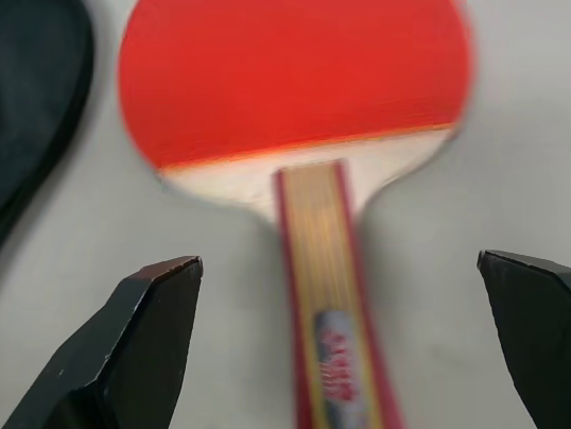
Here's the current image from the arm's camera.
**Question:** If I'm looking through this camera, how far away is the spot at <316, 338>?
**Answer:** approximately 0.115 metres

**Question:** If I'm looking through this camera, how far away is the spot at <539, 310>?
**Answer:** approximately 0.078 metres

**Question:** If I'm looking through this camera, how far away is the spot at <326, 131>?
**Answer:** approximately 0.155 metres

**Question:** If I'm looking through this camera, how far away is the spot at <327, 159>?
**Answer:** approximately 0.151 metres

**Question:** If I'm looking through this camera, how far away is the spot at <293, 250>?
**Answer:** approximately 0.131 metres

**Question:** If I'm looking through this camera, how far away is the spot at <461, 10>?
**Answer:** approximately 0.166 metres

